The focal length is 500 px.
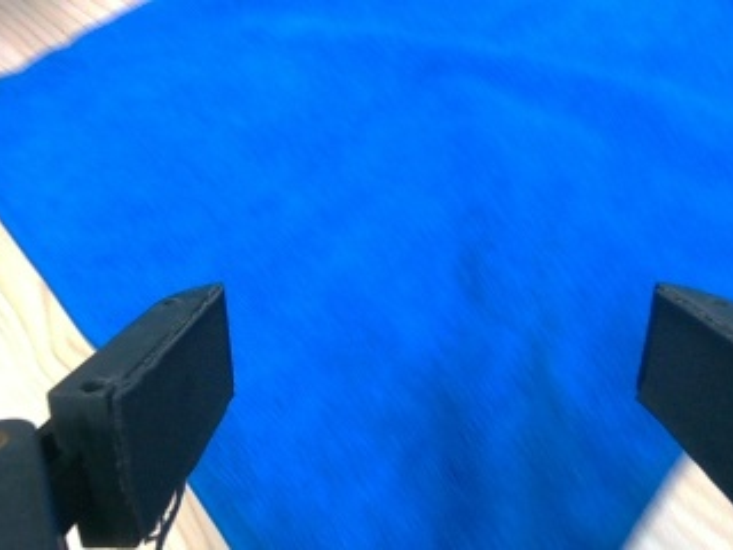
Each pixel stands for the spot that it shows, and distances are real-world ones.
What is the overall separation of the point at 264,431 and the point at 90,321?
0.070 metres

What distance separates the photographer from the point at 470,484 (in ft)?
0.404

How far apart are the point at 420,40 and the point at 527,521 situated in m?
0.184

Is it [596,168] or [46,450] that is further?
[596,168]

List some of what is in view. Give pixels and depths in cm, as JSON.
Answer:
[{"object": "blue cloth", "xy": [459, 230], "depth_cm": 15.9}]

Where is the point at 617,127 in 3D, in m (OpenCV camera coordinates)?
(0.090, -0.053, 0.174)

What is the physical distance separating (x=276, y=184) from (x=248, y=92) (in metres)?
0.052

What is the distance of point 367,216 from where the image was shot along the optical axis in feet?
0.544

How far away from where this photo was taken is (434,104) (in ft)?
0.614

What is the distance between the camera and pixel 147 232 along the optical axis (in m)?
0.175

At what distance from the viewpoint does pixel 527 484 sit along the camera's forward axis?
0.398 ft

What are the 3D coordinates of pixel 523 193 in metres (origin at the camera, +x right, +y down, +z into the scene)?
(0.052, -0.027, 0.162)

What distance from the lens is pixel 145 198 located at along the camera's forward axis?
18.2cm

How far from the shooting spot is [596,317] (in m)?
0.140

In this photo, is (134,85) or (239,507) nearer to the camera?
(239,507)

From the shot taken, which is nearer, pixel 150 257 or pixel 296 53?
pixel 150 257

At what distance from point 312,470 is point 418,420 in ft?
0.099

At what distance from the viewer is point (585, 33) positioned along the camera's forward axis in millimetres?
205
